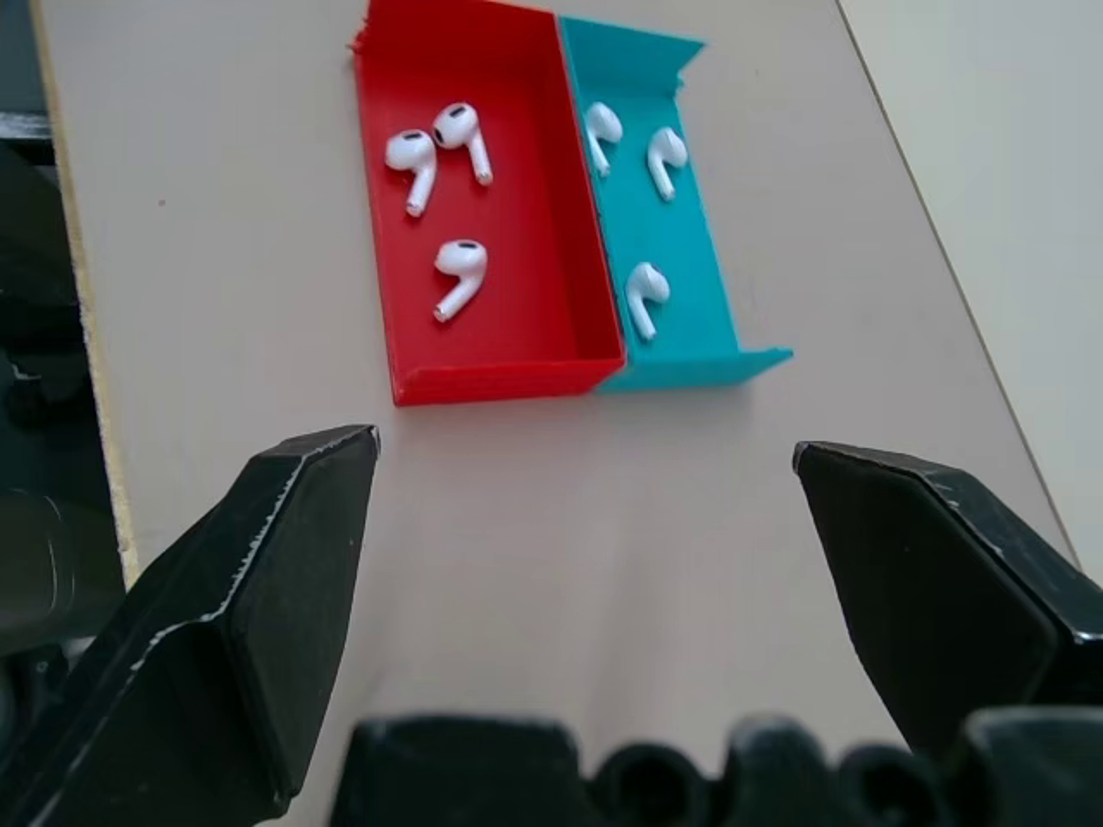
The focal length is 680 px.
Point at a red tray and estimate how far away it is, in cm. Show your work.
Location: (538, 335)
Edges: (372, 210), (586, 182)
Span in pixels = √((586 − 372)² + (210 − 182)²) = 216 px
Actual span ≈ 8.0 cm
Depth = focal length × actual span ÷ span in pixels = 680 × 8.0 ÷ 216 = 25.2 cm
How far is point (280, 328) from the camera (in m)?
0.227
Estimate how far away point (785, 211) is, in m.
0.337
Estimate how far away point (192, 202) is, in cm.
22.9
